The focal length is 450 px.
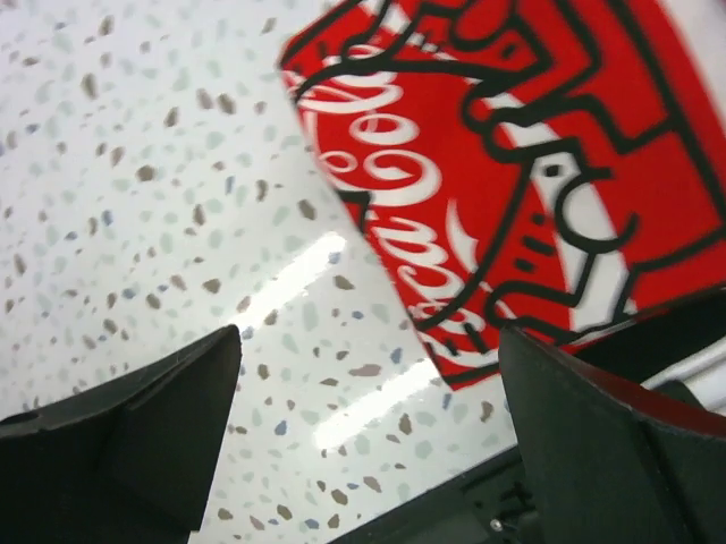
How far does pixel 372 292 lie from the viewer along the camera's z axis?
0.387 metres

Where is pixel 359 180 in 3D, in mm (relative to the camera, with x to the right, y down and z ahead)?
(-8, -57, 260)

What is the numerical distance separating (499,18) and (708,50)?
0.094 m

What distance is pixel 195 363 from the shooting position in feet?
0.361

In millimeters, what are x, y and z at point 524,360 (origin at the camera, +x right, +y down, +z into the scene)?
(42, 23, 123)

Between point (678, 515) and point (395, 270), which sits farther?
point (395, 270)

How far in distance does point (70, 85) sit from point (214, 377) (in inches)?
18.13

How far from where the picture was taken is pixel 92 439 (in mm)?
70

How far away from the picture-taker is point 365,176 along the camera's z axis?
25.7 cm

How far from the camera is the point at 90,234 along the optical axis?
1.535 ft

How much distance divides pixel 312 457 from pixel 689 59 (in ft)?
1.373

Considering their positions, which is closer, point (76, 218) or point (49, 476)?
point (49, 476)

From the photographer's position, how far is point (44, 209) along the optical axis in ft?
1.574

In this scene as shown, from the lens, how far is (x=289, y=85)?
10.91 inches

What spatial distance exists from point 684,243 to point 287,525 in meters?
0.447

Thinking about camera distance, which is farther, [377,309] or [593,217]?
[377,309]

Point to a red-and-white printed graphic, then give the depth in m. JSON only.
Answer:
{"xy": [533, 149], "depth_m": 0.220}

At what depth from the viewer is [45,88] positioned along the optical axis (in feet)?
1.466
